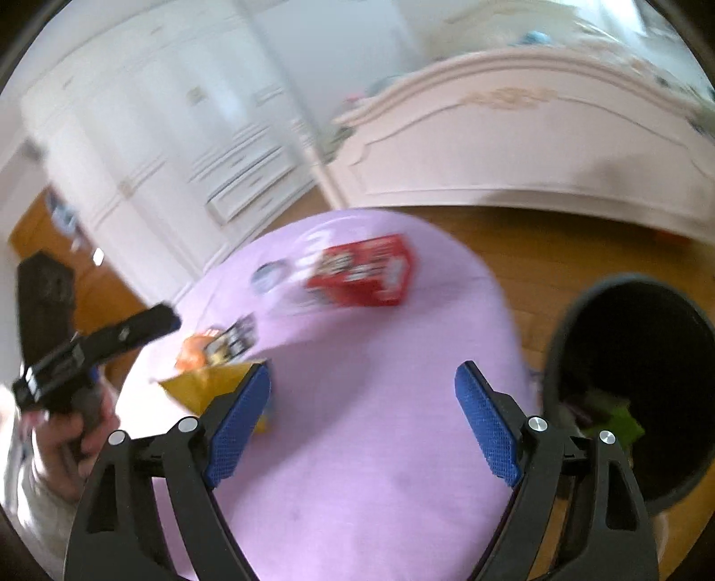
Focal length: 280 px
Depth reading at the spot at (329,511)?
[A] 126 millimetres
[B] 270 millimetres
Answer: [A]
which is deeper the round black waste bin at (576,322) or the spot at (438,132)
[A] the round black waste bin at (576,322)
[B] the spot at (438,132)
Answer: [B]
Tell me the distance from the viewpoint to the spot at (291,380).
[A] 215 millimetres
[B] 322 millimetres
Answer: [A]
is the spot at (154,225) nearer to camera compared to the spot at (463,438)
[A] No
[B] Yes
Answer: [A]
